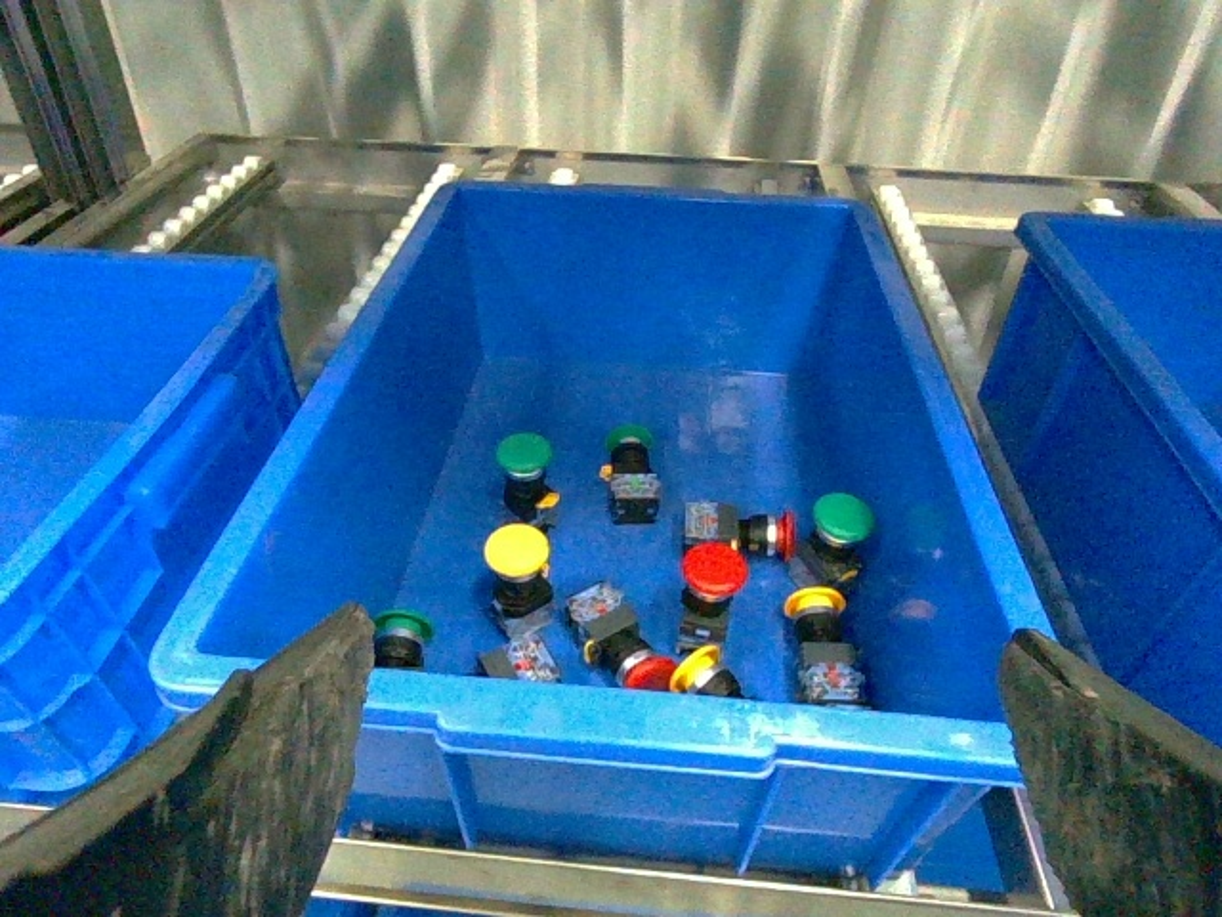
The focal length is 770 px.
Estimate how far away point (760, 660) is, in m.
0.476
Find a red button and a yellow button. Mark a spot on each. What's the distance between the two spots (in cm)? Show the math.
Red button: pixel (715, 572), depth: about 46.0 cm
Yellow button: pixel (514, 553), depth: about 46.4 cm
Gap across the image: about 12.2 cm
Depth gap = 46.4 - 46.0 = 0.4 cm
Total distance = sqrt(gap across the image^2 + depth gap^2) = sqrt(12.2^2 + 0.4^2) = 12.2 cm
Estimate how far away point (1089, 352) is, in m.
0.500
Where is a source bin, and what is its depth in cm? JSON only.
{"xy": [575, 711], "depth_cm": 27.6}
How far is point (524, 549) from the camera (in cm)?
46.5
